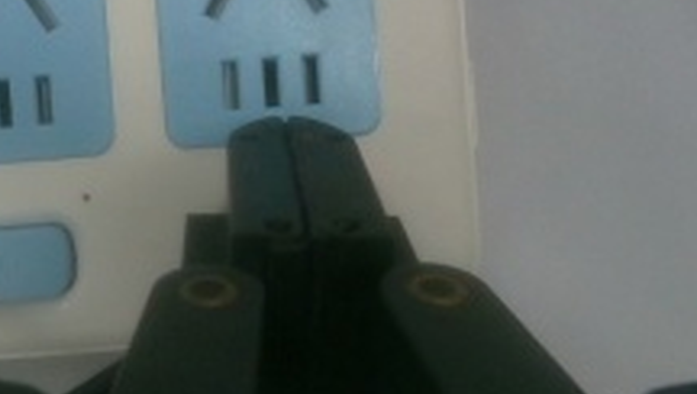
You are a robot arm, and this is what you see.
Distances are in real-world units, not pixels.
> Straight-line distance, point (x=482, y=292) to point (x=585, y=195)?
8.3 cm
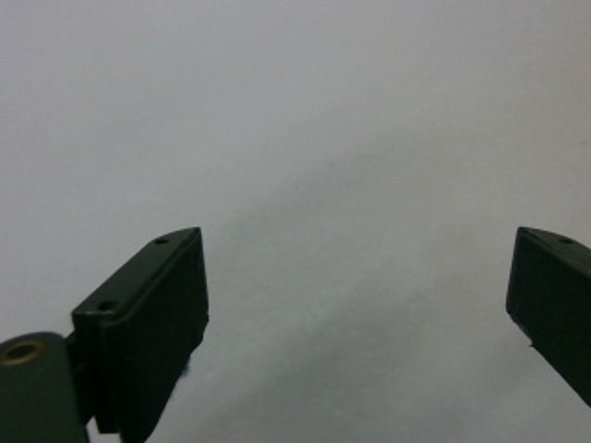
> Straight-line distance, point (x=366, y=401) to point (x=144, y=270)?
8.4 cm
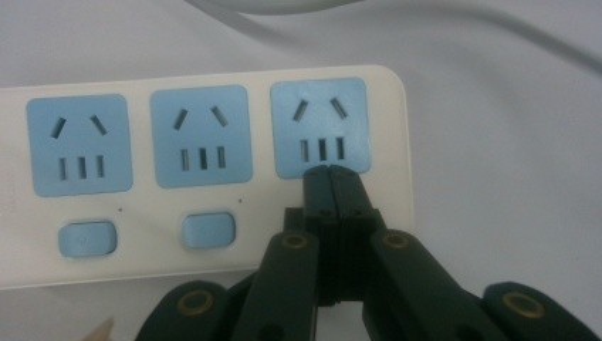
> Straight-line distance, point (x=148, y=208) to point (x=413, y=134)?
11.4 cm
